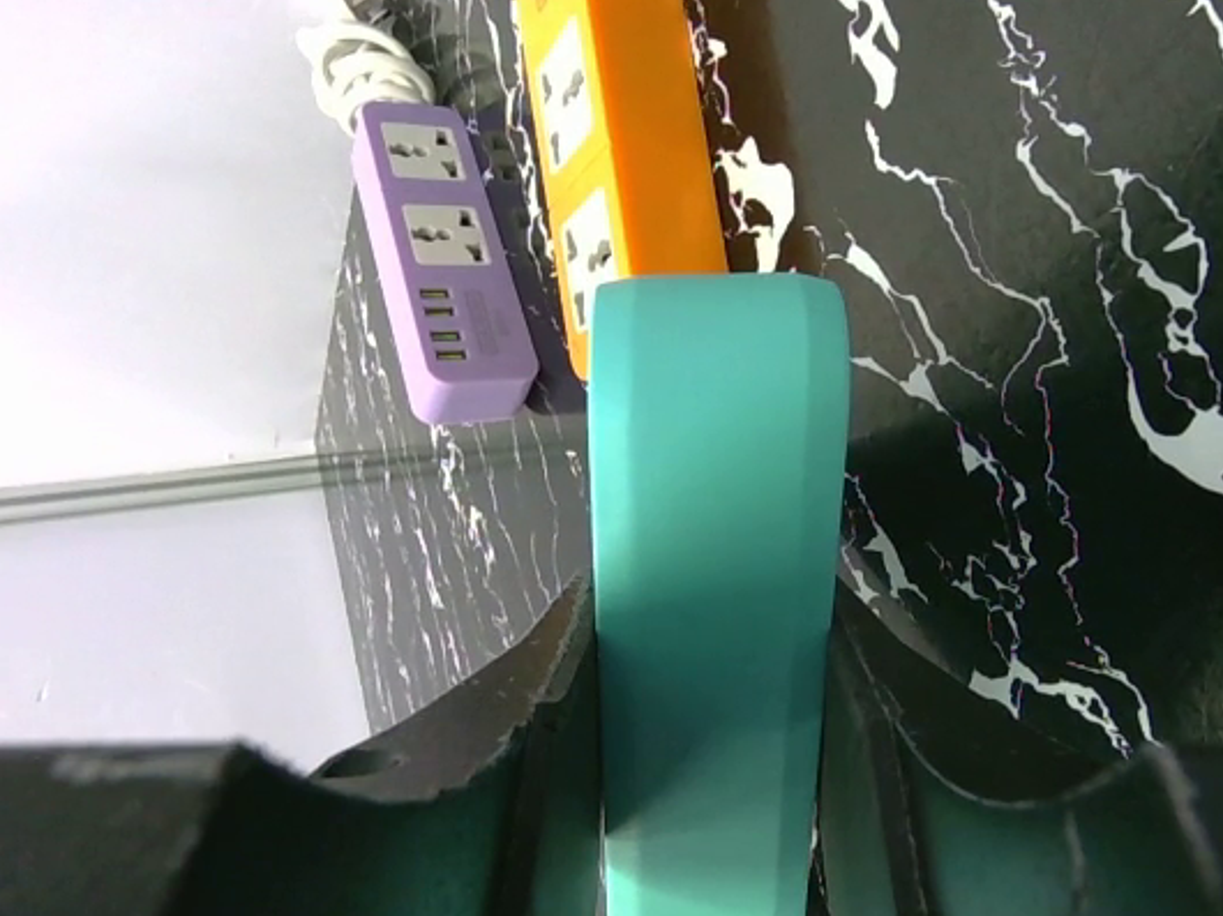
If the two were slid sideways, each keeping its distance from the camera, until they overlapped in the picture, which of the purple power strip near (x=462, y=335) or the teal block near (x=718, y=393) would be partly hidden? The purple power strip
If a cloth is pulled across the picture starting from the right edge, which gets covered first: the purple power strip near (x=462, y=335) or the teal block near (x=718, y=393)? The teal block
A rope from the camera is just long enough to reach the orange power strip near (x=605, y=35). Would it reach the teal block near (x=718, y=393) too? Yes
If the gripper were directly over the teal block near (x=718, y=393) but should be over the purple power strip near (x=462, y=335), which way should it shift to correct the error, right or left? Left
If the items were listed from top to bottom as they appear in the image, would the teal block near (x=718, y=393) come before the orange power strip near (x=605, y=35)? No
